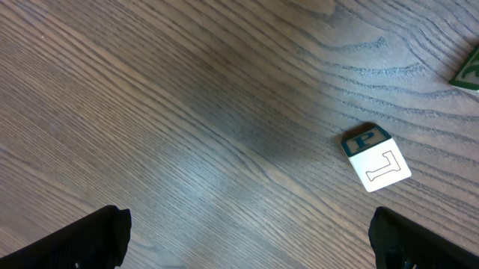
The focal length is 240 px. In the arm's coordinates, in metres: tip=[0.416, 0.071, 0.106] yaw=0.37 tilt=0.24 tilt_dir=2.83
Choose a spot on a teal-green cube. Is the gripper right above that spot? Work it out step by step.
Teal-green cube: pixel (465, 81)
Where the gripper would land: (264, 136)
Error right in the image: about 0.122 m
Error up in the image: about 0.049 m
Image right, in the arm's axes = (cos(yaw), sin(yaw)) = (cos(0.37), sin(0.37)) = (0.932, 0.362)
Image up, in the arm's axes = (-sin(yaw), cos(yaw)) = (-0.362, 0.932)
Move = error right * image right + error up * image up = 0.122 * (0.932, 0.362) + 0.049 * (-0.362, 0.932) = (0.096, 0.090) m
New position = tip + move = (0.416, 0.071) + (0.096, 0.090) = (0.512, 0.161) m
Distance to move = sqrt(0.096^2 + 0.090^2) = 0.132 m
Lined up (within 0.02 m)? 0.132 >= 0.02, so no
